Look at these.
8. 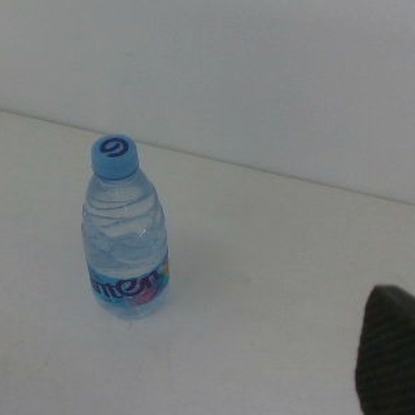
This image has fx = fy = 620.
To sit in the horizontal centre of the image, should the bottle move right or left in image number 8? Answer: right
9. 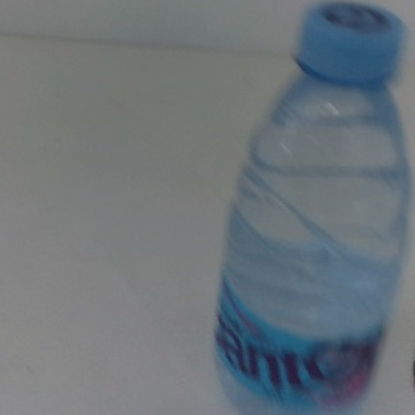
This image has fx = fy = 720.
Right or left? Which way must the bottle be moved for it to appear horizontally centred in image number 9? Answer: left
